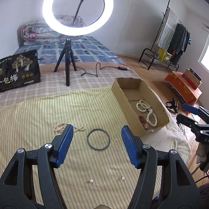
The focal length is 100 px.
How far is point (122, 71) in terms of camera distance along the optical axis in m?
0.621

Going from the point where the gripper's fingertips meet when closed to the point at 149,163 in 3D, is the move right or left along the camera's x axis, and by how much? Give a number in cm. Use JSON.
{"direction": "right", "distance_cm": 4.3}

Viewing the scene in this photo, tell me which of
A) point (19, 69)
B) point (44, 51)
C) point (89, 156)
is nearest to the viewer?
point (89, 156)

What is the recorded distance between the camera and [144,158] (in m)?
0.064

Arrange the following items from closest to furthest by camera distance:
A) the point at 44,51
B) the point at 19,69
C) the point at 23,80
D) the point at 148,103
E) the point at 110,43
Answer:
the point at 19,69 → the point at 23,80 → the point at 148,103 → the point at 44,51 → the point at 110,43

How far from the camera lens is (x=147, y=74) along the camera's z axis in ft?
5.168

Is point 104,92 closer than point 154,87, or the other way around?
point 104,92

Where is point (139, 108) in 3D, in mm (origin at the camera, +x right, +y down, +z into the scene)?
(154, 16, 417)

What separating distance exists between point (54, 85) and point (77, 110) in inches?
6.76

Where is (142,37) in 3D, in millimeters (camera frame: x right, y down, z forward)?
(853, -1433, 1668)

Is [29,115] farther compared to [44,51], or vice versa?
[44,51]

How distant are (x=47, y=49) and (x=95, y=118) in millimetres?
743

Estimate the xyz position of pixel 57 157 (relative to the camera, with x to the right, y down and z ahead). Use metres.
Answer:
(-0.034, 0.040, 0.061)

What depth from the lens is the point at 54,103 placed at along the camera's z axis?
31.9 centimetres

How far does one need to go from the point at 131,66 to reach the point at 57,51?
1278 millimetres

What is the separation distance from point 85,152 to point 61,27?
426 mm

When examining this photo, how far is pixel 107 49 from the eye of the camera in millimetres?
960

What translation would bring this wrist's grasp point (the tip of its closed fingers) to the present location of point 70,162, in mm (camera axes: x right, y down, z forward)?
(-77, 122, 86)

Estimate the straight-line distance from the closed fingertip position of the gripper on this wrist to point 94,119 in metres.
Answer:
0.196

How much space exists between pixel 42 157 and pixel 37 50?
928mm

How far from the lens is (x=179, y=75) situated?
140.0cm

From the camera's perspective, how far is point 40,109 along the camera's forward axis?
28.5 cm

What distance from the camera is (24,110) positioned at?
25.9 cm

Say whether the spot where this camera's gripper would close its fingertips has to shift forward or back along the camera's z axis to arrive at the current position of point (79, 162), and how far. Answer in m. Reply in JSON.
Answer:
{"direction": "forward", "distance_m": 0.094}

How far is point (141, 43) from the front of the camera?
1.788 meters

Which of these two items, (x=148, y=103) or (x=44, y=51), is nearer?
(x=148, y=103)

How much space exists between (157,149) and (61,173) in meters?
0.329
